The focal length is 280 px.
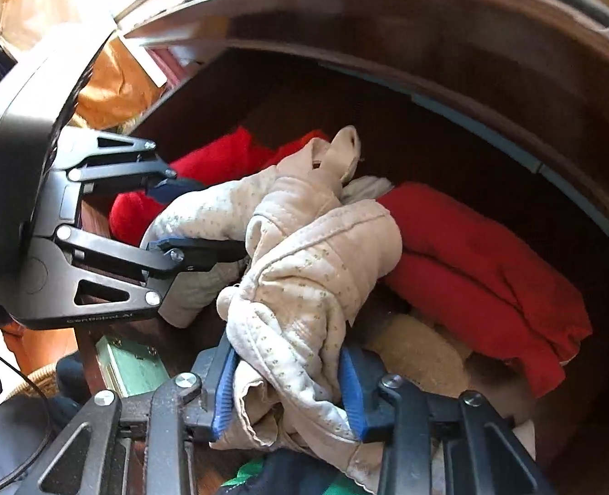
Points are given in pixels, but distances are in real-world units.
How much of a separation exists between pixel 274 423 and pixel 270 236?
0.219ft

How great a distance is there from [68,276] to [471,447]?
0.460 feet

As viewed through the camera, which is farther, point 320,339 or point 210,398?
point 320,339

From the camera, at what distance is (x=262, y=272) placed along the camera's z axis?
0.09 metres

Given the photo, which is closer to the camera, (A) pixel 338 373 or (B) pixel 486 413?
(B) pixel 486 413

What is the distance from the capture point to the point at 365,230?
3.82 inches

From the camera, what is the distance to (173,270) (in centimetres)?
11.9

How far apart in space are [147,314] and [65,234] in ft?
0.17

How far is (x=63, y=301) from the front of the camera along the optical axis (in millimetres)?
74

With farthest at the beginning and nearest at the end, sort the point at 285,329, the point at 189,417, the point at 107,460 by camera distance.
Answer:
the point at 285,329 → the point at 189,417 → the point at 107,460

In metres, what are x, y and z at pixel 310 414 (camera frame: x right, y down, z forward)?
(0.002, 0.049, 0.073)

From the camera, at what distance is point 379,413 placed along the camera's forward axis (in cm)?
6.4

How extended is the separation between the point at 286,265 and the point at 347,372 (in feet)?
0.13

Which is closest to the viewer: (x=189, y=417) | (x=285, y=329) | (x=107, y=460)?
(x=107, y=460)

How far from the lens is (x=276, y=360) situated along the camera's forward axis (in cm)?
7.7

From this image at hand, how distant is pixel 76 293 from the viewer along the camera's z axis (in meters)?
0.08

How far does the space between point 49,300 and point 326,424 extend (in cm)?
10.7

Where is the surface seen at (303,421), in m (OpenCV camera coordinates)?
(0.000, 0.053, 0.074)

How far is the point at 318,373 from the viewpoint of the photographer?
3.56 inches

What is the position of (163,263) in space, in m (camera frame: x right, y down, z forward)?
(-0.064, 0.007, 0.116)

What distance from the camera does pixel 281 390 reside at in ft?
0.25

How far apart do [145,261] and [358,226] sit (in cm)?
9.1

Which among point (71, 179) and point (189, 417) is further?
point (71, 179)
